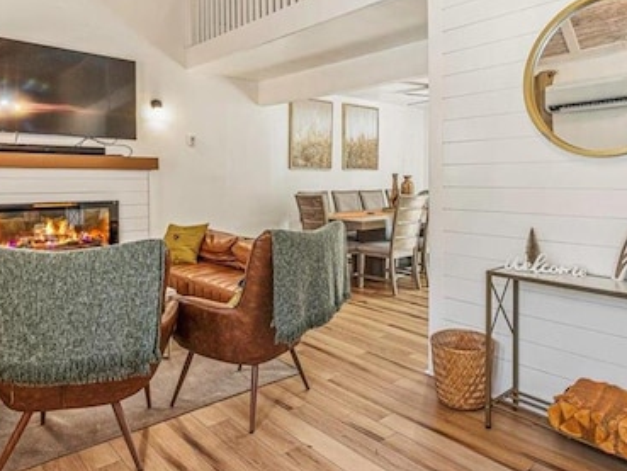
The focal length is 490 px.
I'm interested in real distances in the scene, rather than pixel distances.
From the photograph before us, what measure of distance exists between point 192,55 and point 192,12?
0.51 m

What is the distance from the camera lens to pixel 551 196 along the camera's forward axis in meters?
2.40

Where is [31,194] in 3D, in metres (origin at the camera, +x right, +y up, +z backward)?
(-2.50, 0.38, -4.45)

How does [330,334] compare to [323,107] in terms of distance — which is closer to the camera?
[330,334]

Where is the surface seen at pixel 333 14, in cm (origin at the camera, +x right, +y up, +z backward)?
(15, 162, -348)

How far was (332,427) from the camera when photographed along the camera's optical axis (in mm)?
2462

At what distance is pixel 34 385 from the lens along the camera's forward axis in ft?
6.16

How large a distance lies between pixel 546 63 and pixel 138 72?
162 inches

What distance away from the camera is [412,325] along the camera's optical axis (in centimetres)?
400

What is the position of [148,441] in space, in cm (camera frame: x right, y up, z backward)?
(-75, -93, -236)

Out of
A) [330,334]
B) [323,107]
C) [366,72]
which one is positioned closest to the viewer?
[330,334]

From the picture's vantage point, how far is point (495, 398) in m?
2.59

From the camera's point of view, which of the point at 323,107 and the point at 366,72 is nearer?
the point at 366,72

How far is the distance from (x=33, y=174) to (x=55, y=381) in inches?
126

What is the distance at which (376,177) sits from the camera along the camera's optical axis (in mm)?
7675

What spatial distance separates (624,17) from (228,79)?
4.42 m

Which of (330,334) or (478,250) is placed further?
(330,334)

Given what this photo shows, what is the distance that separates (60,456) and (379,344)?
6.83 feet

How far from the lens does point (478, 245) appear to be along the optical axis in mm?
2721

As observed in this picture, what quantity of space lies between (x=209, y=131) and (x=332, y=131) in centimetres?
199

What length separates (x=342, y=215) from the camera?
5917 mm

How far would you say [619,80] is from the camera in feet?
7.05

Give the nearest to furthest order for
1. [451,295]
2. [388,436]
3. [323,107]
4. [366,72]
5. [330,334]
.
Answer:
1. [388,436]
2. [451,295]
3. [330,334]
4. [366,72]
5. [323,107]
